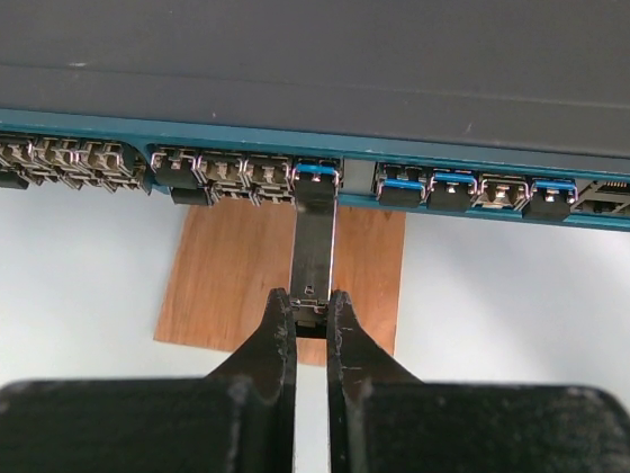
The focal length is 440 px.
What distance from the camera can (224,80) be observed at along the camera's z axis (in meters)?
0.131

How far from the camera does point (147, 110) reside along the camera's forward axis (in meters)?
0.129

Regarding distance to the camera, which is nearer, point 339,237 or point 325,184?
point 325,184

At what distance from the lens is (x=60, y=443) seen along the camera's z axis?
0.031 metres

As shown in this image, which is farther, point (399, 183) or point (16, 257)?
point (16, 257)

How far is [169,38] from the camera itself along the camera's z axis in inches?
5.41

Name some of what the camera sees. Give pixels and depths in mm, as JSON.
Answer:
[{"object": "switch", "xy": [327, 67], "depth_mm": 132}, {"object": "port", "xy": [316, 171], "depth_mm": 129}, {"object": "plug", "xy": [313, 246], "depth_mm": 137}]

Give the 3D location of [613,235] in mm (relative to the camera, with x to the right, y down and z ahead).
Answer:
(302, -1, 436)

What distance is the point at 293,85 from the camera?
13.0 centimetres

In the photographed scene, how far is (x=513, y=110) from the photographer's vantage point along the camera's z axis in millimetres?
124

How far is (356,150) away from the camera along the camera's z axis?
122 mm

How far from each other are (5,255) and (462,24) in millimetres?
470

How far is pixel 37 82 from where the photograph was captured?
0.134 meters

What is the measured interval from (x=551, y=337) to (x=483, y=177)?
0.345 metres

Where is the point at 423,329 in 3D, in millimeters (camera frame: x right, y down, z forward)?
(101, 87, 406)

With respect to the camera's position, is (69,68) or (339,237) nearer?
(69,68)

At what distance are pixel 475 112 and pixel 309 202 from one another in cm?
5.5

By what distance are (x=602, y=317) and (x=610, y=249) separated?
0.232ft
